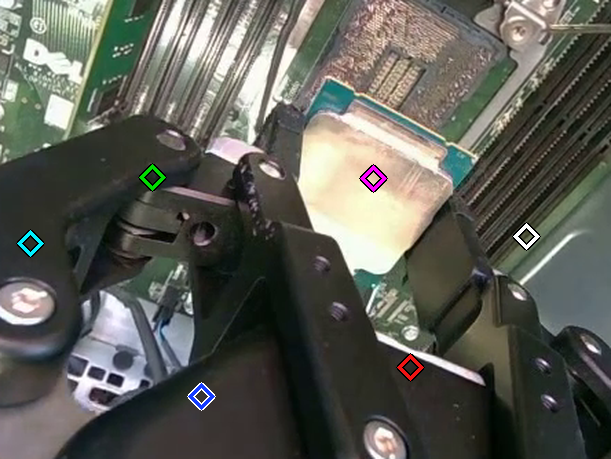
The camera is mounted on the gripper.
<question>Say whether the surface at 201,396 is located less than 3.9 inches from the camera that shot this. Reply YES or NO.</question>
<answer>YES.</answer>
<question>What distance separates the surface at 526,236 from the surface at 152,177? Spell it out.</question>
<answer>Seven inches.</answer>
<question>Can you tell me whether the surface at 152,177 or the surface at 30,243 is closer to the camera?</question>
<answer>The surface at 30,243.</answer>
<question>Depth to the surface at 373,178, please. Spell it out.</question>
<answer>Five inches.</answer>
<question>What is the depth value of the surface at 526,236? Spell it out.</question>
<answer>Eight inches.</answer>
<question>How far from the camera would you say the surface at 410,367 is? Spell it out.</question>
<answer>Three inches.</answer>
